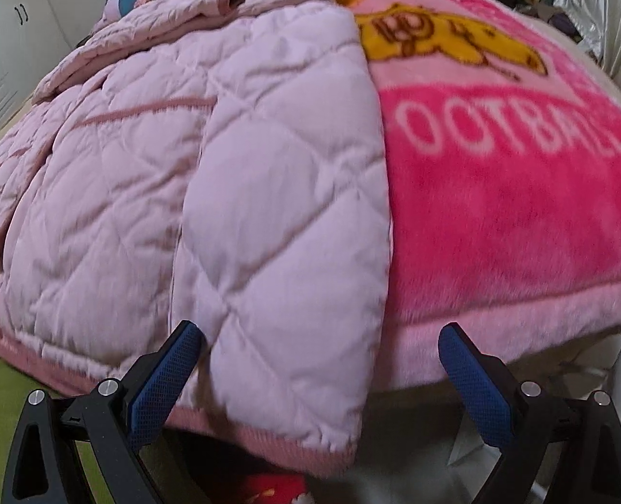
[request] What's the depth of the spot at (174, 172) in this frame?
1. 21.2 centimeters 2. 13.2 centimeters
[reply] 2
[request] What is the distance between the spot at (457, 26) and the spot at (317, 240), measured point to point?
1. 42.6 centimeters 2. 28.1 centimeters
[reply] 2
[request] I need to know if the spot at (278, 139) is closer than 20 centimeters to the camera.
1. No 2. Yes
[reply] 2
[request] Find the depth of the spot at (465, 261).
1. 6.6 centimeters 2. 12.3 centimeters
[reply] 2
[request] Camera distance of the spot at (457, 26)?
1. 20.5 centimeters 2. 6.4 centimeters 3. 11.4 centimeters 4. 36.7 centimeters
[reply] 1
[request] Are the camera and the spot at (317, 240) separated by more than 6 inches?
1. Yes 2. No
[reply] 2
